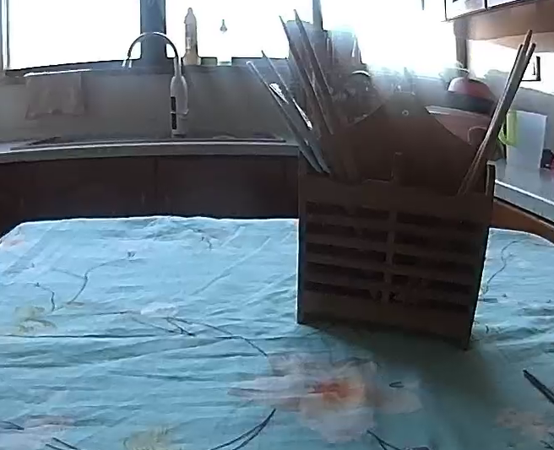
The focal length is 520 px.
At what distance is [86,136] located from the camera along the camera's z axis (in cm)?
183.5

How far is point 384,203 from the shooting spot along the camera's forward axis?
0.375m

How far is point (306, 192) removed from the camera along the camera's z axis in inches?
15.35

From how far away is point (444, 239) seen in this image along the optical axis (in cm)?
36.9

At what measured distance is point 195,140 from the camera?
1.442 metres

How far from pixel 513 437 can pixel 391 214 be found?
177 millimetres

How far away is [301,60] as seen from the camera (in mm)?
357

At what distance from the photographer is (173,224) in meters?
0.683

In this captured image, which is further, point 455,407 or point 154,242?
point 154,242

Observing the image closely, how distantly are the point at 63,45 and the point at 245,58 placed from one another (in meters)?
0.753

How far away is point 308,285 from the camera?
0.405 metres

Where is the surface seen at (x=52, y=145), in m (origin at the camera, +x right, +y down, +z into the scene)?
(-0.631, -0.244, 1.393)

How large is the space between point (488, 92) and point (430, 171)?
5.299 ft

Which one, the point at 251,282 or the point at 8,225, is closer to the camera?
the point at 251,282

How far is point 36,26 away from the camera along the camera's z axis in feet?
6.340

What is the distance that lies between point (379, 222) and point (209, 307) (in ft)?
0.511

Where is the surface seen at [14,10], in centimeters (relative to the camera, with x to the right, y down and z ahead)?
(-105.8, -96.7, 190.2)

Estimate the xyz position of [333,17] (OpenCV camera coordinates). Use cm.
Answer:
(26.1, -87.1, 206.7)

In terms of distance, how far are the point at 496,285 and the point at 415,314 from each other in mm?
191

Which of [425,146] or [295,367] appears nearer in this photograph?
[295,367]

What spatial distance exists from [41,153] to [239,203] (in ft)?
1.862

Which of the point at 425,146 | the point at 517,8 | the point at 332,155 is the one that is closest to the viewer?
the point at 332,155

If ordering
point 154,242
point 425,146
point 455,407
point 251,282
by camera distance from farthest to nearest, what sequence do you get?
point 154,242
point 251,282
point 425,146
point 455,407
